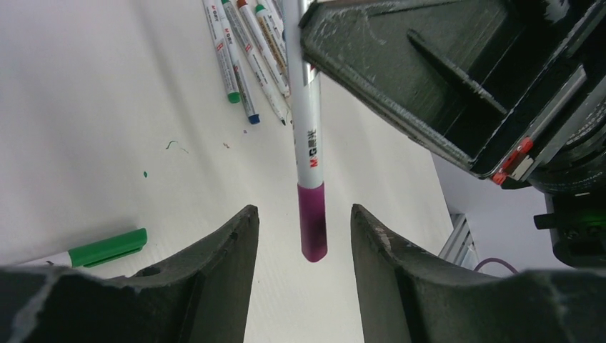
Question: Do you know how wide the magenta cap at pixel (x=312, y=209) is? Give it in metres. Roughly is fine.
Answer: roughly 0.01 metres

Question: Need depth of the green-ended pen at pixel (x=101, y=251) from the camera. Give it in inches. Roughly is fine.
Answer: roughly 7 inches

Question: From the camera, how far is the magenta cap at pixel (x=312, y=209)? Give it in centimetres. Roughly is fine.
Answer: roughly 13 centimetres

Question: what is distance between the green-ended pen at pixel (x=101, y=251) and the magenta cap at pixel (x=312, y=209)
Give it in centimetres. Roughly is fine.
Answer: roughly 14 centimetres

